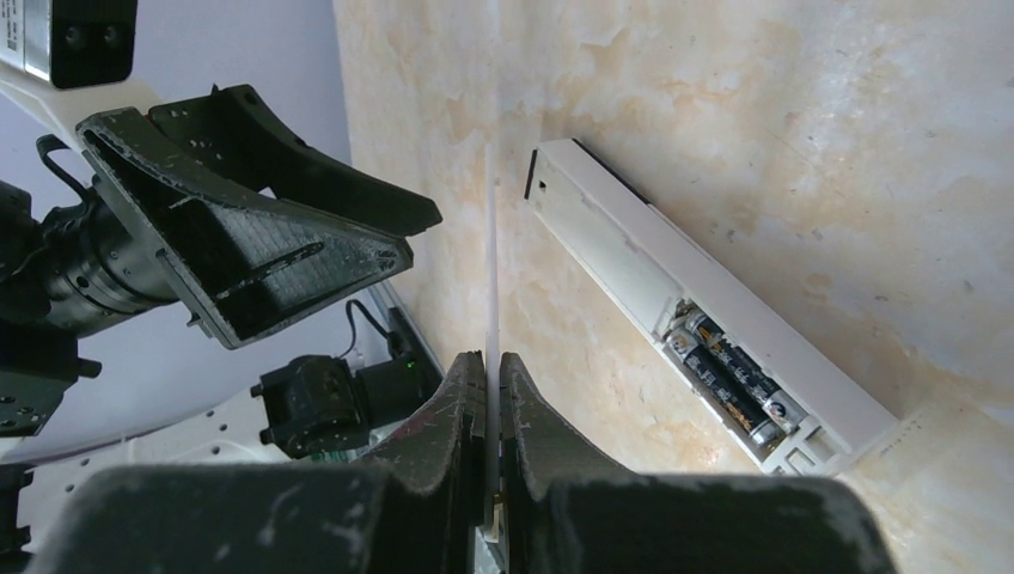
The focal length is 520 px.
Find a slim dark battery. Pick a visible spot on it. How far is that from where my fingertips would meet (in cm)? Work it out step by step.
Where the fingertips would meet: pixel (493, 362), depth ≈ 14.9 cm
Slim dark battery: pixel (762, 429), depth ≈ 14.2 cm
Forward = object depth - fingertip depth = 14.2 - 14.9 = -0.7 cm
Right of the fingertips ≈ 7.4 cm
Down from the fingertips ≈ 1.8 cm
Total distance = √(forward² + right² + down²) = √((-0.7)² + 7.4² + 1.8²) = 7.6 cm
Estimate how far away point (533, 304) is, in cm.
29.4
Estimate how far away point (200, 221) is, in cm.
20.3
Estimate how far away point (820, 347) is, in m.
0.144
